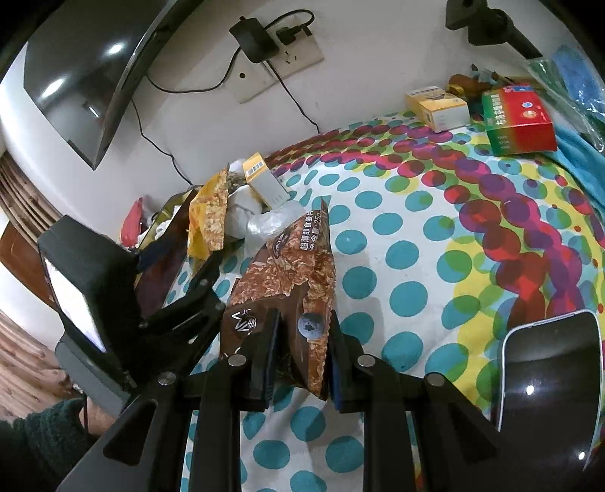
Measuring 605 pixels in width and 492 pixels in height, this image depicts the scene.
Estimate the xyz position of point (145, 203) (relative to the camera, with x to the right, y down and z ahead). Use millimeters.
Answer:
(-587, -199, 714)

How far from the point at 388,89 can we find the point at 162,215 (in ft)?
1.68

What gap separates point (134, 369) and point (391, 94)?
40.8cm

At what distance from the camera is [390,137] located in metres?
0.24

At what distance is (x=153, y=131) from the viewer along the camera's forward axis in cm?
42.9

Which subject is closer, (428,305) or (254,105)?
(428,305)

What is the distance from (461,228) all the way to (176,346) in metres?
0.21

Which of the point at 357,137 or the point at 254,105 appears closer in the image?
the point at 357,137

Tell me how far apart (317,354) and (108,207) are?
135.2cm

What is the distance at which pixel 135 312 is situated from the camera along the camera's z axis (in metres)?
0.09

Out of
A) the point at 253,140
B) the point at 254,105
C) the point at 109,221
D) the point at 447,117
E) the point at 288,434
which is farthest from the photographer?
the point at 109,221

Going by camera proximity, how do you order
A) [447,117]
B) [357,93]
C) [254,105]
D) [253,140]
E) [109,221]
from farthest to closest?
[109,221] > [253,140] > [254,105] > [357,93] > [447,117]

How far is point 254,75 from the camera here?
0.28 m

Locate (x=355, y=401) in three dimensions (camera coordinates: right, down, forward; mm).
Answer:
(17, 46, 62)

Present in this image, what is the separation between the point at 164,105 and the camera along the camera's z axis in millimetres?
359

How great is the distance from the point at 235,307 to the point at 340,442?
10.9 centimetres

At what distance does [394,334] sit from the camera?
0.12 meters

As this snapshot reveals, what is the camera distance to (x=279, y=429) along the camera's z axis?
0.12m

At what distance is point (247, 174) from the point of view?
0.875ft

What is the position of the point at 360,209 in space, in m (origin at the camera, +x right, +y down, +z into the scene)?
(0.053, -0.042, 0.201)

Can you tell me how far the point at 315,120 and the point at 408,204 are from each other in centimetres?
25.5

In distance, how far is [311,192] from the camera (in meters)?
0.26
